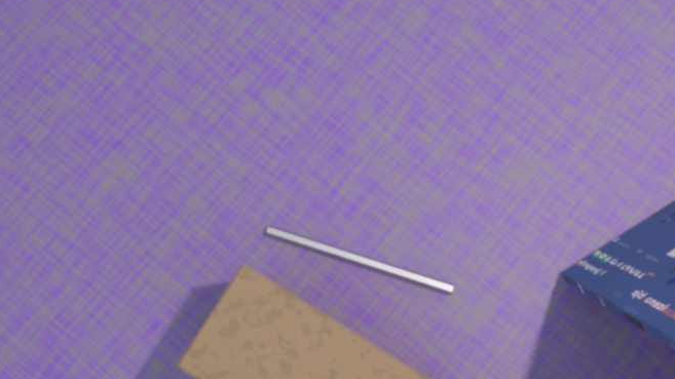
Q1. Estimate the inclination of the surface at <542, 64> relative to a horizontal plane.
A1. About 0°

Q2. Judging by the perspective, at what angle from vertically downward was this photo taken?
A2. About 12°

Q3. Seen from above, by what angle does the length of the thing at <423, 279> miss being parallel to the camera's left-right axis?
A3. About 19°

